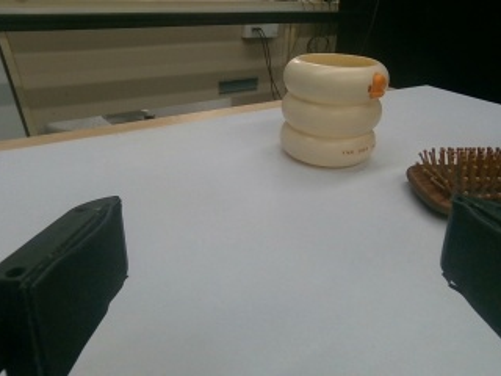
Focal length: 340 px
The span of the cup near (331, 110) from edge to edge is 0.096 meters.
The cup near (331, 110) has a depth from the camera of 0.318 meters.
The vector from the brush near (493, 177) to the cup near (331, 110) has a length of 0.147 meters.
